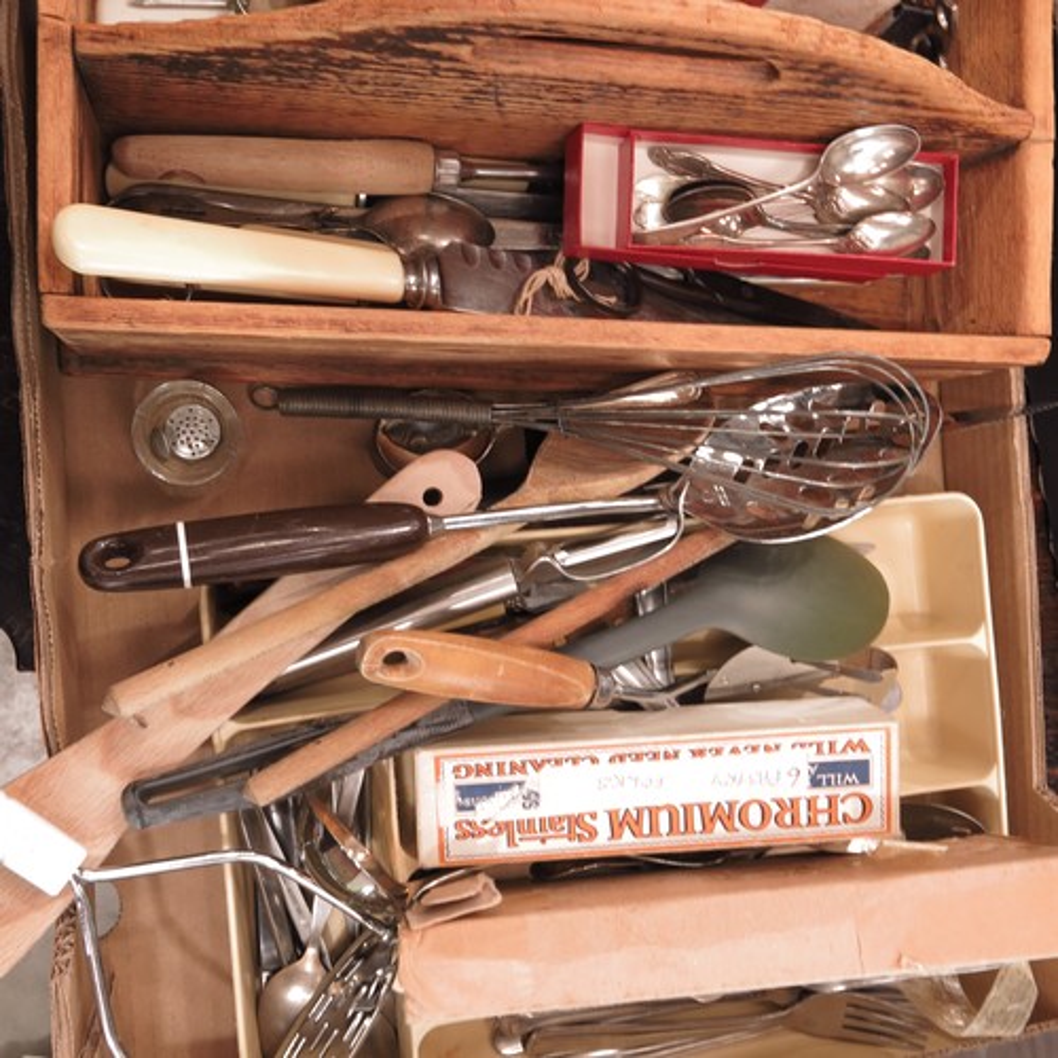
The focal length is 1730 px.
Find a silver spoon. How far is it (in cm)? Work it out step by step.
Location: (828, 174)
Edge pixels: (642, 242), (917, 136)
Size in pixels = sqrt((917 - 642)^2 + (242 - 136)^2) = 295 px
Physical size ≈ 11.7 cm
Depth = focal length * physical size / size in pixels = 1730 * 11.7 / 295 = 68.6 cm
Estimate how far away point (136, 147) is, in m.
0.67
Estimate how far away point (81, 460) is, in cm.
75.0
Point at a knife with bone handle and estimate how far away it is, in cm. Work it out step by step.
Location: (318, 166)
Edge pixels: (111, 157), (559, 174)
Size in pixels = sqrt((559 - 111)^2 + (174 - 157)^2) = 448 px
Physical size ≈ 17.7 cm
Depth = focal length * physical size / size in pixels = 1730 * 17.7 / 448 = 68.4 cm
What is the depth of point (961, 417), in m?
0.81
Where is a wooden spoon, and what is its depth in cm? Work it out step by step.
Location: (525, 635)
Edge pixels: (250, 796), (724, 534)
Size in pixels = sqrt((724 - 250)^2 + (796 - 534)^2) = 542 px
Physical size ≈ 21.1 cm
Depth = focal length * physical size / size in pixels = 1730 * 21.1 / 542 = 67.3 cm
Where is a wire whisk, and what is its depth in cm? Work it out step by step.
Location: (716, 436)
Edge pixels: (252, 398), (925, 449)
Size in pixels = sqrt((925 - 252)^2 + (449 - 398)^2) = 675 px
Physical size ≈ 28.4 cm
Depth = focal length * physical size / size in pixels = 1730 * 28.4 / 675 = 72.8 cm
